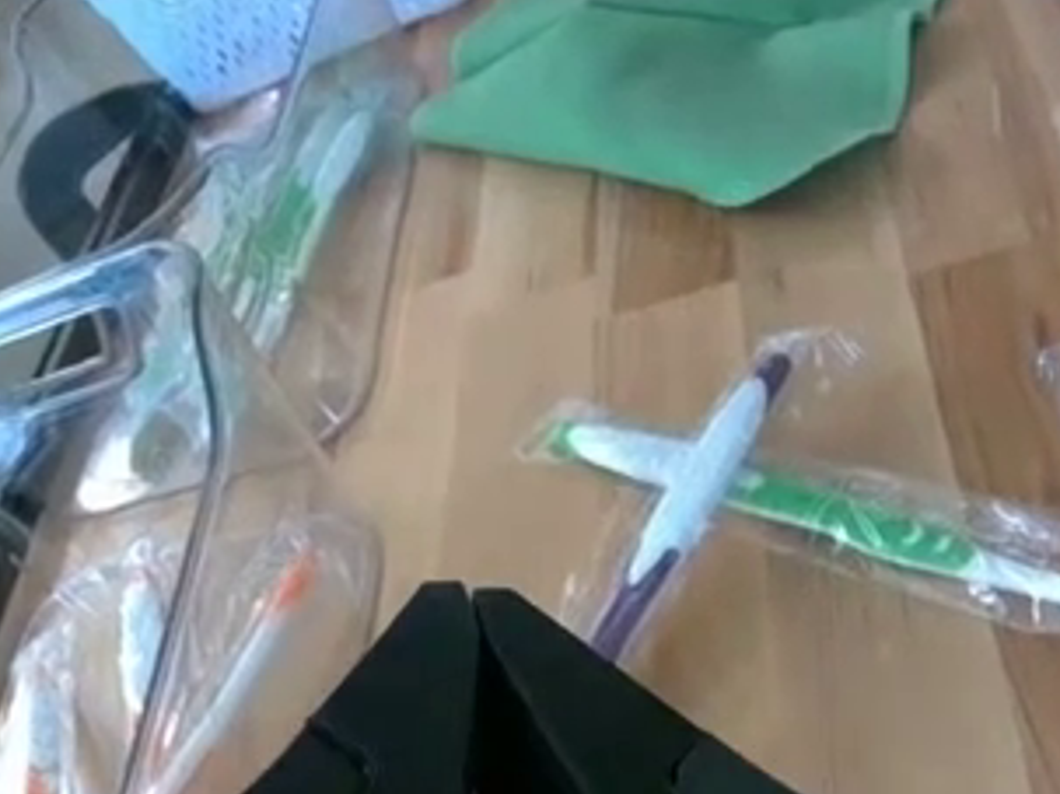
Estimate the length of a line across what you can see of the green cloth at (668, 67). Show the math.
Actual span ≈ 19.2 cm
Endpoints: (413, 128), (931, 6)
Span in pixels = √((931 − 413)² + (128 − 6)²) = 532 px
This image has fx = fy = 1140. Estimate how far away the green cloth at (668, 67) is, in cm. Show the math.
Distance from the camera = focal length × actual span ÷ span in pixels = 1140 × 19.2 ÷ 532 = 41.1 cm
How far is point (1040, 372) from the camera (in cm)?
26.0
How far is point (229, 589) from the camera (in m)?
0.334
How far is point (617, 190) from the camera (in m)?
0.385
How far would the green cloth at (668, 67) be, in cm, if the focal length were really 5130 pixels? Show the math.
Distance from the camera = focal length × actual span ÷ span in pixels = 5130 × 19.2 ÷ 532 = 185.1 cm
